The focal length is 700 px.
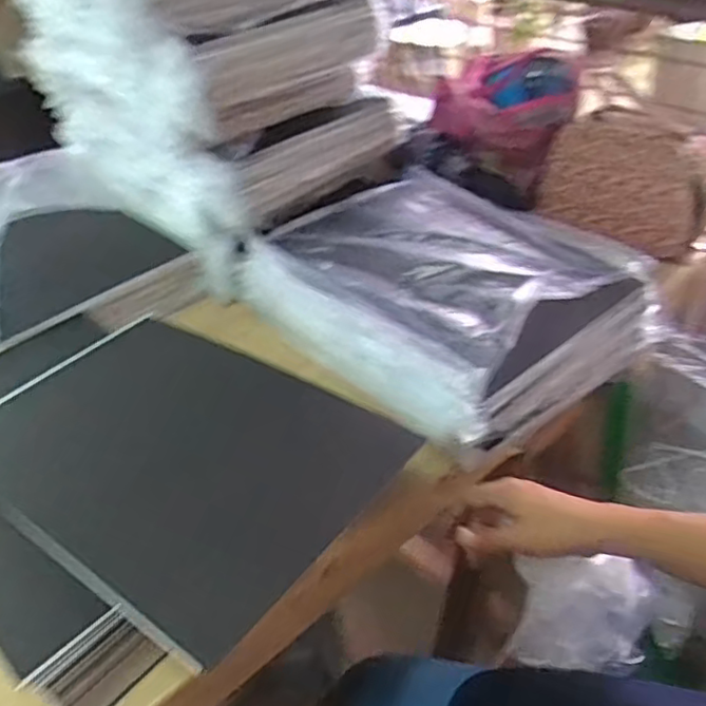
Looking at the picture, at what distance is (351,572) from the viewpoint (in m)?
0.607

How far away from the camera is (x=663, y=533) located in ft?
1.737

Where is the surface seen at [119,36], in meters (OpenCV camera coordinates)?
(-0.261, -0.355, 0.797)

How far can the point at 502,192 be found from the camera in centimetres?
103.3

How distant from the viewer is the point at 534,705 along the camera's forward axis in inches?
25.13

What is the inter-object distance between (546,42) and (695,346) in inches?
21.17

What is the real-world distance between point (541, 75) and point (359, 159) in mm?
327

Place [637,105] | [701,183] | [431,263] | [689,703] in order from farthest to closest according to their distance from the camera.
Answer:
[637,105]
[701,183]
[431,263]
[689,703]

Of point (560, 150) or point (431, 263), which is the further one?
point (560, 150)

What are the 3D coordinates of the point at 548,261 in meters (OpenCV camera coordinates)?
(0.221, -0.104, 0.782)

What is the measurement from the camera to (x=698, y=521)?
528 millimetres

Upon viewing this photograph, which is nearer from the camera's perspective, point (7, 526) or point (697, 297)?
point (7, 526)

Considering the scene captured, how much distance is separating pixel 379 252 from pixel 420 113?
0.519 m

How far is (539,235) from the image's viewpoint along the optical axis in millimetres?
825

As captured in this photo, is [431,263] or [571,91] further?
[571,91]

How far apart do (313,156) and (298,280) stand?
23.3cm

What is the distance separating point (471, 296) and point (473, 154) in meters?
0.393

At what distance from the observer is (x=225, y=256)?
35.74 inches

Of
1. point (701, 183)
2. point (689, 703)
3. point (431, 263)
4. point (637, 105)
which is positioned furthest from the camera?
point (637, 105)

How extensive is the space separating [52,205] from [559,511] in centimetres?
64.9

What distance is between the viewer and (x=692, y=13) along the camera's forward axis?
0.900m

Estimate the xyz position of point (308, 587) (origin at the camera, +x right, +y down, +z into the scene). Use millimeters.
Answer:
(-37, 199, 590)

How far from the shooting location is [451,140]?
1.047 meters
